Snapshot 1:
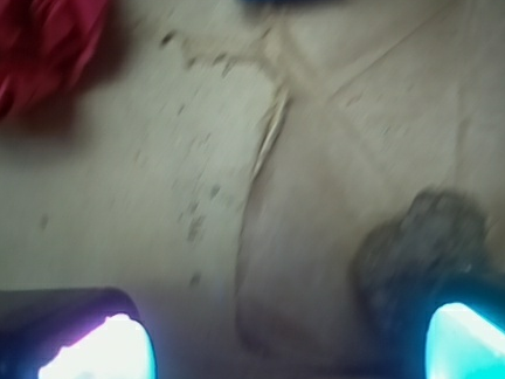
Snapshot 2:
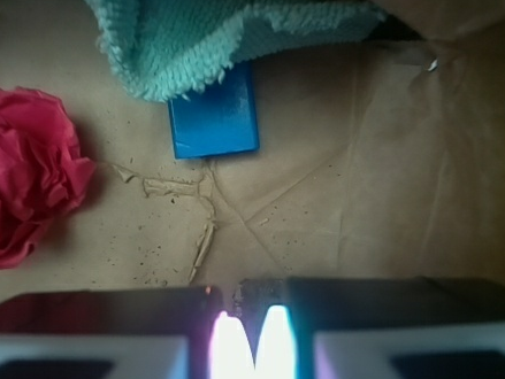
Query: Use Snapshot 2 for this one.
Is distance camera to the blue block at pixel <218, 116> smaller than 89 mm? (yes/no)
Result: no
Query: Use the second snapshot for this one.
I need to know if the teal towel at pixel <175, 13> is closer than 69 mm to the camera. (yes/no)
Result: no
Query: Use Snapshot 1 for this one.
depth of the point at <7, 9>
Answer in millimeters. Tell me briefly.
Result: 76 mm from the camera.
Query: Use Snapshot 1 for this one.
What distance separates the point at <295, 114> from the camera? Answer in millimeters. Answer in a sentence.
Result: It's 111 mm away.
